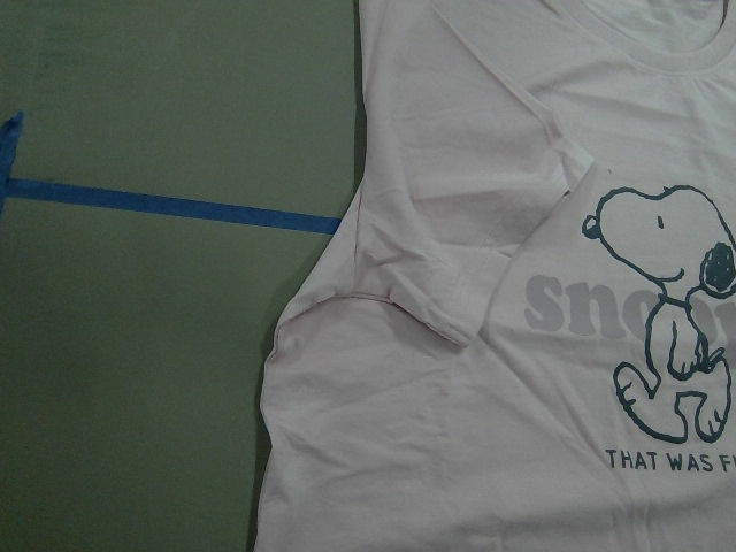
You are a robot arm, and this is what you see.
distance from camera to the point at <41, 154> in cm?
27.8

Is the point at <308, 294> more remote from the camera than the point at <507, 174>? Reply YES or NO.
NO

Let me know the depth of the point at <299, 215>. Use cm.
30.4

Estimate depth: the point at <423, 354>. Use cm.
29.9

So how far away from us is the point at <397, 340> in this picture in cm?
29.7

What's the distance from my viewpoint to the point at <201, 220> in cm?
29.0

